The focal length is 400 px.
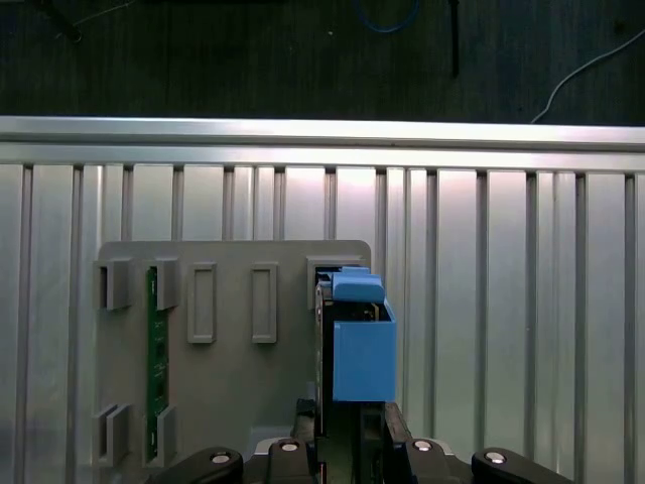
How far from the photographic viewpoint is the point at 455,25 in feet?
3.614

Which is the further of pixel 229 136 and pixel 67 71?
pixel 67 71

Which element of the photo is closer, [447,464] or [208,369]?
[447,464]

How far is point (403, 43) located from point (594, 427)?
1.098 m

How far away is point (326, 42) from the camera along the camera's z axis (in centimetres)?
113.1

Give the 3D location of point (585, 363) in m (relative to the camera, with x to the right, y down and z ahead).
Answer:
(0.207, 0.092, 0.311)

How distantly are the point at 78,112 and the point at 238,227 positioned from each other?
1095mm

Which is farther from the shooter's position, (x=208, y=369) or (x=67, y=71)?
(x=67, y=71)

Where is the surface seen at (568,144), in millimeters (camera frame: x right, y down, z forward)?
(194, -81, 311)

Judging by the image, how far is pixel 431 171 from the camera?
314 millimetres

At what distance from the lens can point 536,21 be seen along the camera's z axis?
1150 millimetres

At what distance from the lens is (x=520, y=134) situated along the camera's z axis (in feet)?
1.015

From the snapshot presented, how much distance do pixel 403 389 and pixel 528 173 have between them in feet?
0.646

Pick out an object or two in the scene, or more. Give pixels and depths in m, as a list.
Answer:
- green board (156, 344): 0.282 m

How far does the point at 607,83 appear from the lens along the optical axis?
1149mm

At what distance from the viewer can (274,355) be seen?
0.299 m

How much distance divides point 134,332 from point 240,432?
0.110 m

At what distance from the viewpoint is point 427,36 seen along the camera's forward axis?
1.138m
